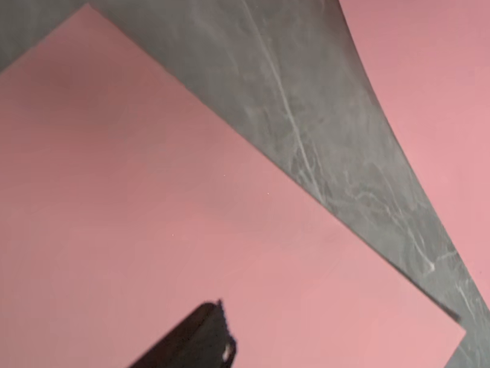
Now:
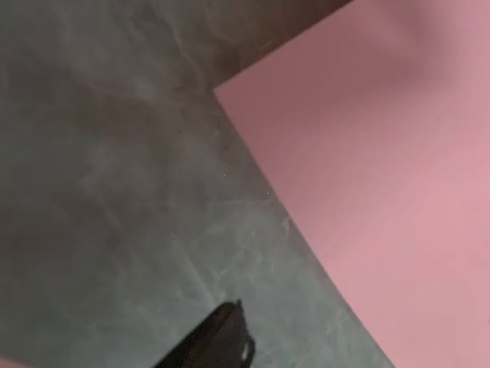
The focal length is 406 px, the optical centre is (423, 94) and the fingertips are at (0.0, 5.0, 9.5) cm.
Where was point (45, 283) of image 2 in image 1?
out of view
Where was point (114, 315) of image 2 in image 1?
[188, 22]
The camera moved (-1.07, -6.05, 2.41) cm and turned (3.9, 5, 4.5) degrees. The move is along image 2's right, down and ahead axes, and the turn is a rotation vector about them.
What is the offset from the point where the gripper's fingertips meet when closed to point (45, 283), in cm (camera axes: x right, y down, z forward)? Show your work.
Match in image 1: out of view, so can't triangulate
Depth ≈ 9.8 cm
Right of the camera ≈ -9.1 cm
Down from the camera ≈ 4.3 cm
From the fingertips = (right, down, depth) − fingertips = (-9.1, 4.3, 9.8) − (0.0, 5.0, 9.5) = (-9.1, -0.7, 0.3) cm
Would closing now pinch that exact spot? no
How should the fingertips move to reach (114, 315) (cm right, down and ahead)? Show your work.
Match in image 1: (188, 22)
Lens distortion: small
Without the rotation = (188, 22) rotated by (-3.9, -5, -4.5) degrees = (136, 68)
Parallax in y = 68 − 315 = -247 px
Pixels from centre = 68 − 94 = -26 px
Depth = (focal length × move down − pixels from centre × move ahead) / parallax = (406 × (-6.05) − (-26) × 2.41) / (-247) = (-2456.3 − (-62.66)) / (-247) = -2393.64 / (-247) = 9.7 cm
Right of the camera ≈ -7.4 cm
Down from the camera ≈ 5.0 cm
From the fingertips = (right, down, depth) − fingertips = (-7.4, 5.0, 9.7) − (0.0, 5.0, 9.5) = (-7.4, 0.0, 0.2) cm
Would closing now pinch that exact spot? no
